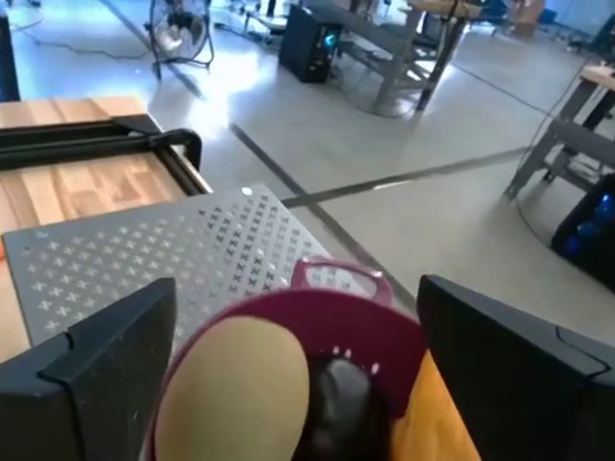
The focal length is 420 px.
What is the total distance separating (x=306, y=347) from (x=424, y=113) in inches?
141.45

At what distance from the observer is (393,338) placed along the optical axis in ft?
0.70

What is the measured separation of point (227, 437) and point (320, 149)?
99.89 inches

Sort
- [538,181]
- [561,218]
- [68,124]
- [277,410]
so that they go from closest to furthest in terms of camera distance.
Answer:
1. [277,410]
2. [68,124]
3. [561,218]
4. [538,181]

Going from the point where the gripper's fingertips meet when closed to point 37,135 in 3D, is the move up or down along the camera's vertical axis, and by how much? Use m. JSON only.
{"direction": "up", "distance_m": 0.150}

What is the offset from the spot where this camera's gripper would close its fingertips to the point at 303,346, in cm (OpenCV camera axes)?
(-0.3, 4.1, 10.3)

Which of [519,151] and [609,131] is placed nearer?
[609,131]

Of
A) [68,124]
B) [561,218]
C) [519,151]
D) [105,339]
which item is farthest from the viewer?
[519,151]

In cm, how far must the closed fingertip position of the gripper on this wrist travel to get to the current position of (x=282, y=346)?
5.3

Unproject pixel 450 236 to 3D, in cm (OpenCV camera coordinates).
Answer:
(72.9, 2.9, 223.4)

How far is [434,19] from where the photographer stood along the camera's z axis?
332.3 cm

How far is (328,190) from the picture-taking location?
2262 mm

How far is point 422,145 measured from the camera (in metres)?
3.03

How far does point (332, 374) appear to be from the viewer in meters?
0.18

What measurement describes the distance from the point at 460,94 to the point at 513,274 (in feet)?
8.39

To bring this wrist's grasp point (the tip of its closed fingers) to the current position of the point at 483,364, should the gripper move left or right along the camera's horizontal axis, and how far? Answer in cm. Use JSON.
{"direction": "right", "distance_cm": 3.4}

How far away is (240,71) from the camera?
3.23m

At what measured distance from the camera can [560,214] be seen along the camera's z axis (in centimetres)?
271.5

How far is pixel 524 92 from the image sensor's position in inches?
161.53

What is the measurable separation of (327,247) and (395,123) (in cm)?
166.7

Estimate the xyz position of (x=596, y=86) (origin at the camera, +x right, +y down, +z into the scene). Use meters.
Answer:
(1.515, -0.761, 2.332)

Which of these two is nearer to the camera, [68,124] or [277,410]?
[277,410]

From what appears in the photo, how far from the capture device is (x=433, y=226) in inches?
89.30

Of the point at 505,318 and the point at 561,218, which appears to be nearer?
the point at 505,318

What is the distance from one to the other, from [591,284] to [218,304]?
247.2cm

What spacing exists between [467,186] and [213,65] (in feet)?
6.68

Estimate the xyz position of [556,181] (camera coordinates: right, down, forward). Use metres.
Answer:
(1.740, -0.347, 3.093)
